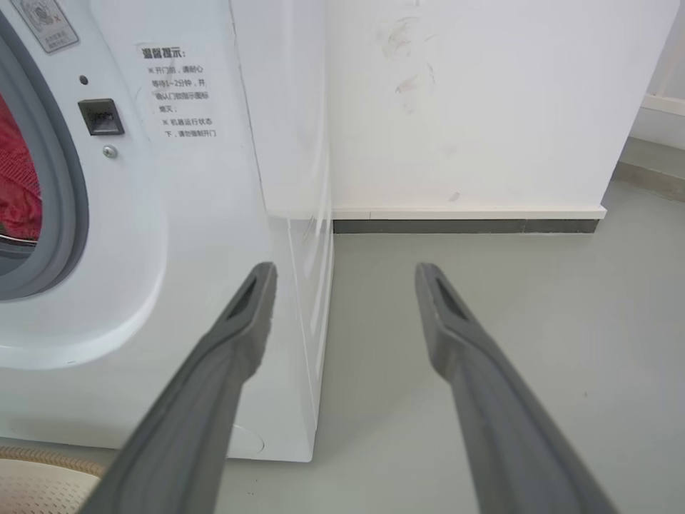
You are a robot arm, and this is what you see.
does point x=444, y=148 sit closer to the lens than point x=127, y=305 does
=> no
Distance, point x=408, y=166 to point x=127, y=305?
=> around 69.2 centimetres
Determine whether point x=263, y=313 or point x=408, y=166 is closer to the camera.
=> point x=263, y=313
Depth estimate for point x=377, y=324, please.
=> around 71.3 centimetres
